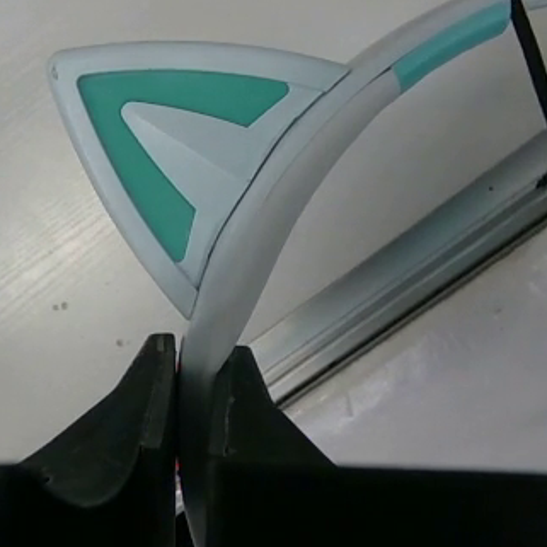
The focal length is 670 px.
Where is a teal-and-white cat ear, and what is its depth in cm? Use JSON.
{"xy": [174, 123], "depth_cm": 11.8}
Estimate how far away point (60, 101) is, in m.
0.117
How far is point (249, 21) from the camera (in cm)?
35.6
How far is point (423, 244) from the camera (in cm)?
37.4
